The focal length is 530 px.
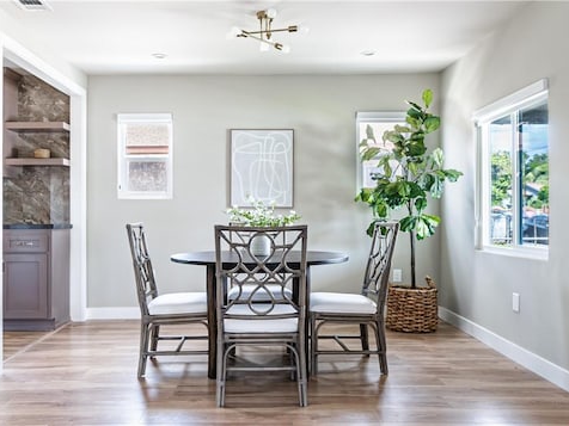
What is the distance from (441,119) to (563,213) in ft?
7.48

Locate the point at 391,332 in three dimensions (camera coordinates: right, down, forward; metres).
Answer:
(0.92, 1.03, 4.59)

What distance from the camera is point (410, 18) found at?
370 cm

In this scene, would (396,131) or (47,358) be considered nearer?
(47,358)

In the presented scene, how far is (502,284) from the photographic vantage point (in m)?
3.91

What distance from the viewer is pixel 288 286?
16.2 ft

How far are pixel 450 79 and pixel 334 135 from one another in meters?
1.18

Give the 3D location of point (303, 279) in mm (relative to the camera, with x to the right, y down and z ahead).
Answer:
(97, 354, 2805)

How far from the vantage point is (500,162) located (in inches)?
163

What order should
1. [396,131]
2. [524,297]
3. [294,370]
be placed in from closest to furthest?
[294,370]
[524,297]
[396,131]

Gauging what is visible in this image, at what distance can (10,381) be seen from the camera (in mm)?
3139

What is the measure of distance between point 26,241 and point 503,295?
3884 mm

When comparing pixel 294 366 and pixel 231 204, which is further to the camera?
pixel 231 204

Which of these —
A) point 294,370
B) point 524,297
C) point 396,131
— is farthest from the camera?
point 396,131

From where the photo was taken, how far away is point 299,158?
5.15 meters

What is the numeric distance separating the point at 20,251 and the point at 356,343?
2947mm

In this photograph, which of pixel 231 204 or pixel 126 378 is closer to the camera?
pixel 126 378

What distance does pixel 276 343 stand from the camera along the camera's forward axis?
2.86 m

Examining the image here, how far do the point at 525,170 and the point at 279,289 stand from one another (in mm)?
1932

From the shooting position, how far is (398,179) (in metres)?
4.58

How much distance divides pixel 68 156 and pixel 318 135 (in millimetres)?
2461

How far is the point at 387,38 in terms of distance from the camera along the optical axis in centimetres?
413

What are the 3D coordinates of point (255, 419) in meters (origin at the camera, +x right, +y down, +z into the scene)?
(-0.14, 1.00, 2.56)
